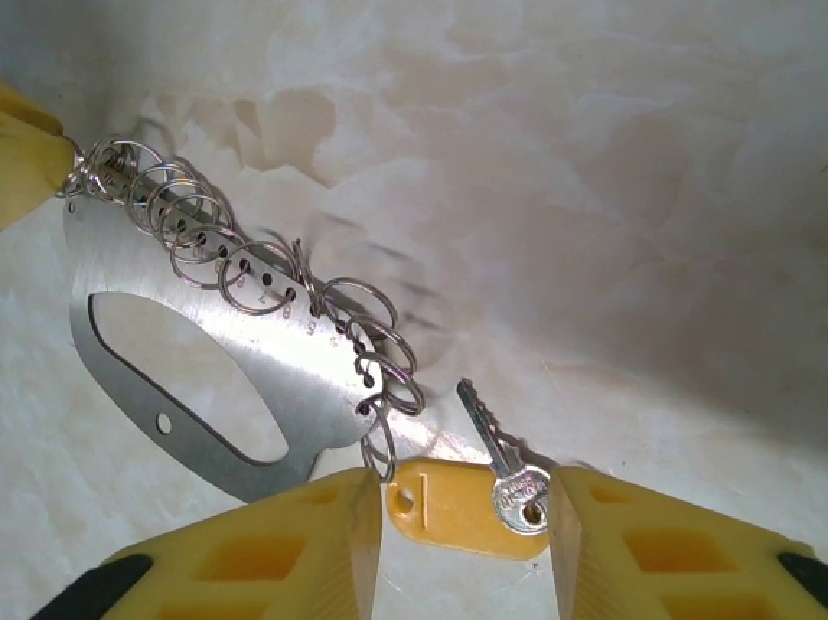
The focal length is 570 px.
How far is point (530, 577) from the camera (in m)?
0.148
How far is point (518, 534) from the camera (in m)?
0.147
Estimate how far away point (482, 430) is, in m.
0.149
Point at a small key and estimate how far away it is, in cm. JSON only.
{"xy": [521, 489], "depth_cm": 14.5}
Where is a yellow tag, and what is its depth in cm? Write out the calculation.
Location: (440, 505)
Opposite edges: (461, 548), (477, 465)
Size in pixels = √((477 - 461)² + (548 - 465)²) = 85 px
True size ≈ 2.4 cm
Distance from the camera = focal length × true size / size in pixels = 570 × 2.4 / 85 = 16.1 cm
